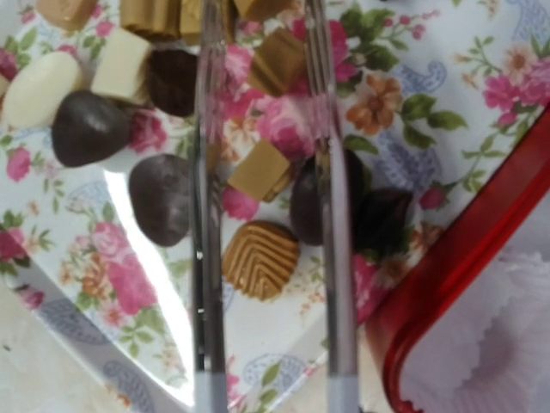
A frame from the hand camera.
### please estimate depth for the surface at 525,340
A rough figure will do. Say it as you would aloud.
One hundred fifty-three millimetres.

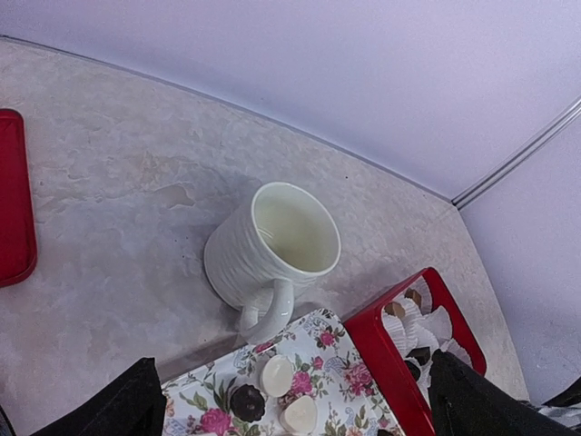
### please estimate depth for the surface at 219,324
A rough figure will do. Say it as you would aloud.
Two hundred sixty millimetres.

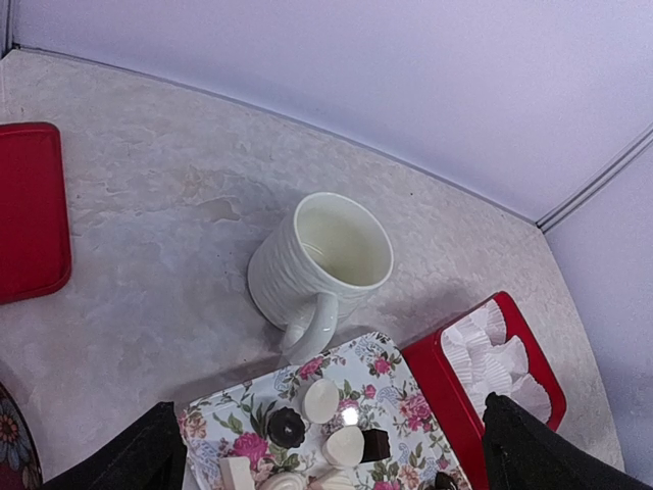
### please estimate depth for the surface at 120,209
A rough figure will do. Say it as you would aloud.
Two hundred seventy-eight millimetres.

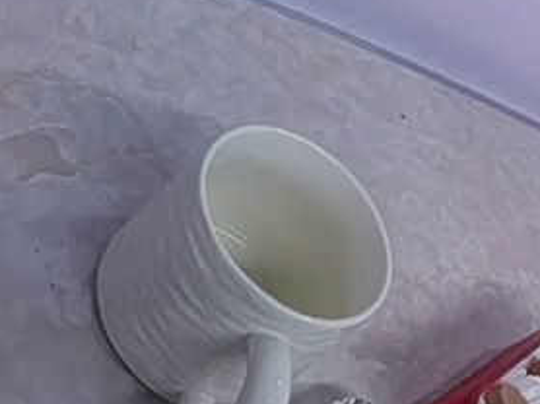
### please estimate depth for the surface at 342,373
A rough figure will do. Say it as you would aloud.
Three hundred forty-four millimetres.

